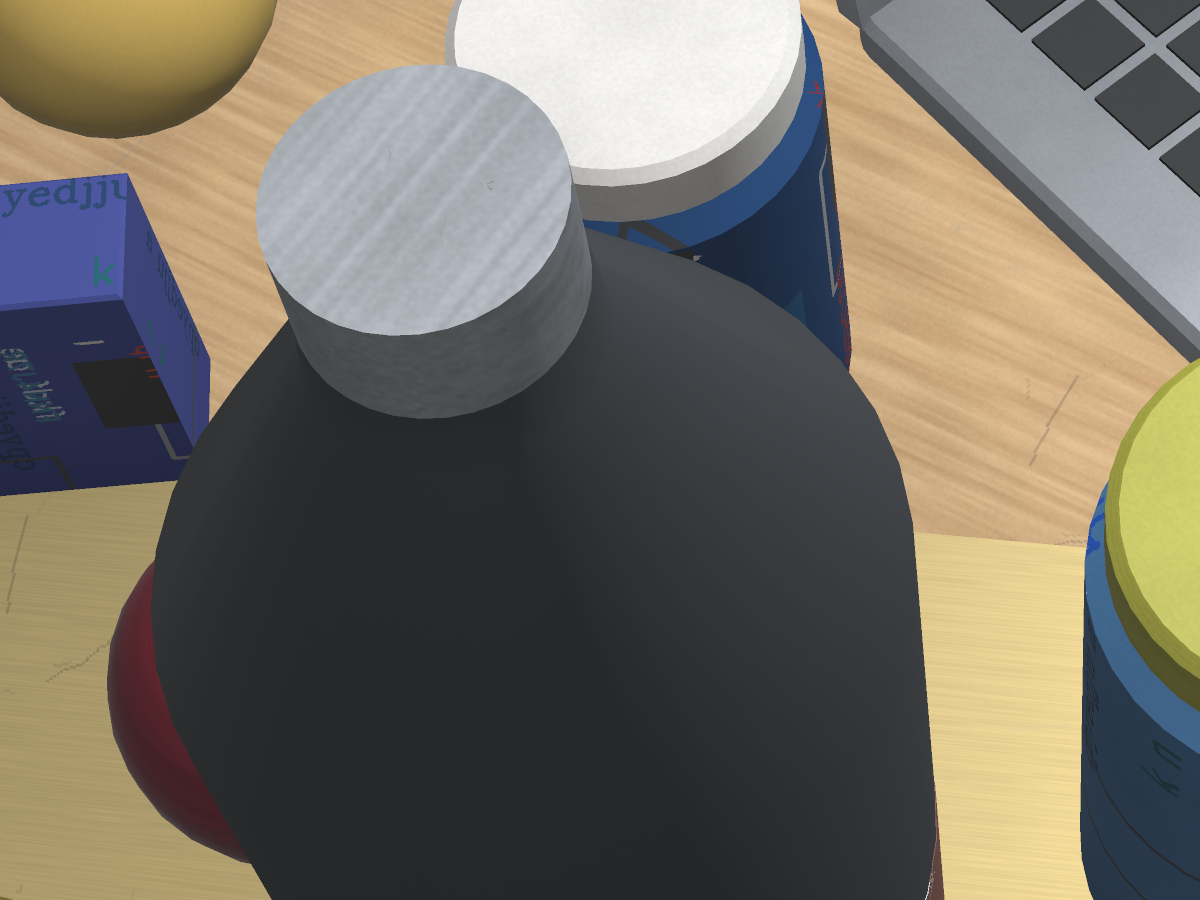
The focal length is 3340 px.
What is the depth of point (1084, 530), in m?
0.64
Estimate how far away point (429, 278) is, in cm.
30.8
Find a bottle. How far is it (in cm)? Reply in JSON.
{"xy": [536, 550], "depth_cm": 33.4}
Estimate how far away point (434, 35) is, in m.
0.71
